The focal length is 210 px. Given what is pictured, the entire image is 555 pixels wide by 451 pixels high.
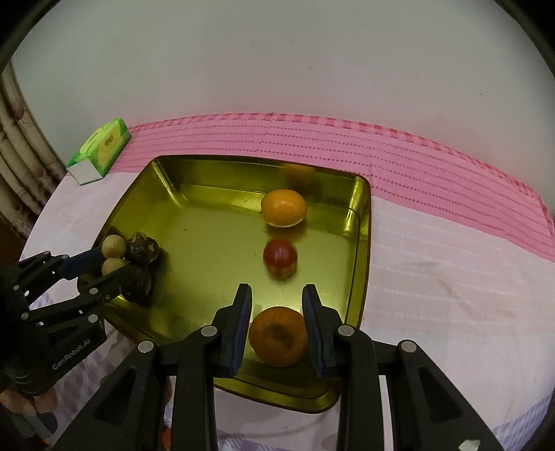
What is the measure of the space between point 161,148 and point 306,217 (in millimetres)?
281

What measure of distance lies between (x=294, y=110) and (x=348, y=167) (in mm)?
147

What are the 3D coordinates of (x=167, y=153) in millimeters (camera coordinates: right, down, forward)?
(-175, -131, 293)

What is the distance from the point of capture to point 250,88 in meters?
0.286

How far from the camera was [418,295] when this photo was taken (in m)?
0.153

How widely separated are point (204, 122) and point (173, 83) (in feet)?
0.363

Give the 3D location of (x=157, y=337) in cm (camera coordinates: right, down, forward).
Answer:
(-10.7, 9.1, 15.4)

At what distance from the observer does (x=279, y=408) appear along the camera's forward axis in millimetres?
121

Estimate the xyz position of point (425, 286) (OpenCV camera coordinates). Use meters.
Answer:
(0.136, 0.046, 0.156)

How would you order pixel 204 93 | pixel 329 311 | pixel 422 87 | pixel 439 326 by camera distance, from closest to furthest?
pixel 329 311 < pixel 439 326 < pixel 422 87 < pixel 204 93

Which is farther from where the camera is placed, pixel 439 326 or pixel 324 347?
pixel 439 326

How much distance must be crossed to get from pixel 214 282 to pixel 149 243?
75 mm

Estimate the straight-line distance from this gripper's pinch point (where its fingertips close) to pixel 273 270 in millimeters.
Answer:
52

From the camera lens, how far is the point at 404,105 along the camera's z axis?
233 millimetres

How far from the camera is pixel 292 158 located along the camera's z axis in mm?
254

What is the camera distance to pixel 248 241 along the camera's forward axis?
197 millimetres

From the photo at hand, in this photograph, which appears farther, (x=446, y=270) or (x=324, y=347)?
(x=446, y=270)

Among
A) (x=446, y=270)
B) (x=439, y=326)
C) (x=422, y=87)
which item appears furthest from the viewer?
(x=422, y=87)

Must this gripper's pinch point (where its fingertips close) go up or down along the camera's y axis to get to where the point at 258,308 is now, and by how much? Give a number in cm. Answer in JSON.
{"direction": "down", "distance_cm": 2.2}

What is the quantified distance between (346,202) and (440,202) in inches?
5.24

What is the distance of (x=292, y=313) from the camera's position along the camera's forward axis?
0.433 feet

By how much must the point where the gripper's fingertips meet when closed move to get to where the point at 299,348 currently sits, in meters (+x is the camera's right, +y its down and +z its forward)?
(0.013, 0.033, -0.011)

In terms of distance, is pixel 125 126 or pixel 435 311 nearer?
pixel 435 311

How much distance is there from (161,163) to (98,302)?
173mm

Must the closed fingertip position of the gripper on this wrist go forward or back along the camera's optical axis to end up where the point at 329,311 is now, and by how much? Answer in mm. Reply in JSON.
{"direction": "back", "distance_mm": 38}

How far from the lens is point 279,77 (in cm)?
26.0

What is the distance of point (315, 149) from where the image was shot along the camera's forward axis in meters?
0.260
